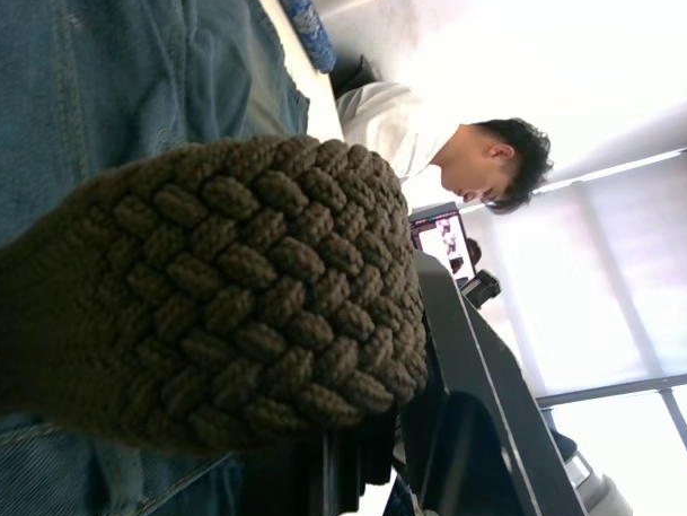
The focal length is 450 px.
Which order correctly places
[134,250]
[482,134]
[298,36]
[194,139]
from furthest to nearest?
[482,134]
[298,36]
[194,139]
[134,250]

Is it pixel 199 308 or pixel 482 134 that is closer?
pixel 199 308

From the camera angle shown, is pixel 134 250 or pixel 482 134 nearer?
pixel 134 250

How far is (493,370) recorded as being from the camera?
0.063 metres

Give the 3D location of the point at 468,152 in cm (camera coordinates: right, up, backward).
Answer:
(28.1, 23.5, -98.4)

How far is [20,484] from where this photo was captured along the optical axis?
15.1 centimetres

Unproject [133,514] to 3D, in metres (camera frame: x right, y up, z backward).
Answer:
(-0.089, -0.109, -0.184)

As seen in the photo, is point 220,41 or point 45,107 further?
point 220,41

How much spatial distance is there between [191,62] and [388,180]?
0.296 meters

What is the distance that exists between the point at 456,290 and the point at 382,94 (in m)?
0.937

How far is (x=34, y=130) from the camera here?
7.71 inches

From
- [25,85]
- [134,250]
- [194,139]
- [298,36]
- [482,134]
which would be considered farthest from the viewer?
[482,134]

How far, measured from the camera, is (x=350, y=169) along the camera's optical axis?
63mm

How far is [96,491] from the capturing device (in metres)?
0.173

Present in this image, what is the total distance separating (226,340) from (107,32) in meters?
0.263

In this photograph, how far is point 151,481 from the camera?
191 millimetres

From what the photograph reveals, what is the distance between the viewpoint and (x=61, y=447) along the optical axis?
16.3 cm

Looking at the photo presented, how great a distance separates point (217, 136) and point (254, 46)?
162 mm

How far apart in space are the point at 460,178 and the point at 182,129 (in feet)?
2.683

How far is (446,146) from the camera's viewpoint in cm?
99.5

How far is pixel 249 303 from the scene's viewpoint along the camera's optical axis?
2.19 inches

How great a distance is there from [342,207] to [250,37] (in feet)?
1.407

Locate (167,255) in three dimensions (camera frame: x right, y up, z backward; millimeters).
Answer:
(-22, 0, -55)
